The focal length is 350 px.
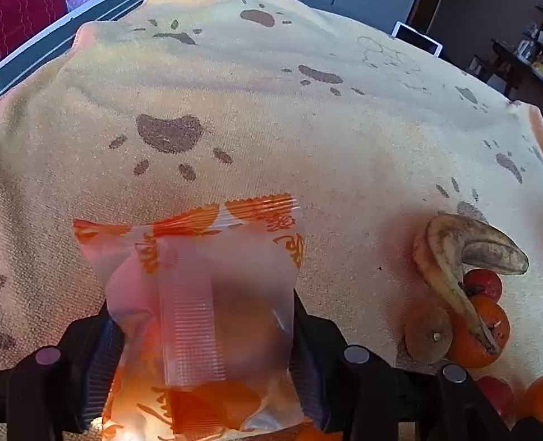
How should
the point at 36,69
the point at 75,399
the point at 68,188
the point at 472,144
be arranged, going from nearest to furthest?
1. the point at 75,399
2. the point at 68,188
3. the point at 36,69
4. the point at 472,144

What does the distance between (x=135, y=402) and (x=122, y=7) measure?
1.350 ft

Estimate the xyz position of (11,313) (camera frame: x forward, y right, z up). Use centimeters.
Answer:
(10.5, -10.1, -4.0)

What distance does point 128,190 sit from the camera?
163mm

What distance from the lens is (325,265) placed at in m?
0.174

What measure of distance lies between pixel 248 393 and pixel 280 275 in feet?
0.115

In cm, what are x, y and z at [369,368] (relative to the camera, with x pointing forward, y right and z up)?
(7.6, 2.5, -3.5)

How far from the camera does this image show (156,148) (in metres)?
0.186

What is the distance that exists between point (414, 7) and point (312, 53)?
3743 millimetres

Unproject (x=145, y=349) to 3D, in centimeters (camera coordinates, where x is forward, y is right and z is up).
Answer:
(8.3, -3.2, -3.5)

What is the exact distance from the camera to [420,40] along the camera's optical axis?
1.264 m

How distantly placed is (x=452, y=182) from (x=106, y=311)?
27.3cm

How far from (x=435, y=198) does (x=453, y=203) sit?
0.022 metres

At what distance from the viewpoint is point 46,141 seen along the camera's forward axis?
0.537 ft

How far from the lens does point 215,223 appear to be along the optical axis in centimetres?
10.9

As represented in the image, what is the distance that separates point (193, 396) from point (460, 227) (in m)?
0.178

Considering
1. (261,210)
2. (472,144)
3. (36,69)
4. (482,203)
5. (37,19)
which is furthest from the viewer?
(37,19)

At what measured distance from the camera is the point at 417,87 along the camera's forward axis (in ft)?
1.214

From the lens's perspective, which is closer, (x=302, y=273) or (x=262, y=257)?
(x=262, y=257)

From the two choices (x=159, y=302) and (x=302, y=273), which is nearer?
(x=159, y=302)

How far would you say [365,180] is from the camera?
0.223 m

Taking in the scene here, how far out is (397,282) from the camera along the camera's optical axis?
0.182 metres
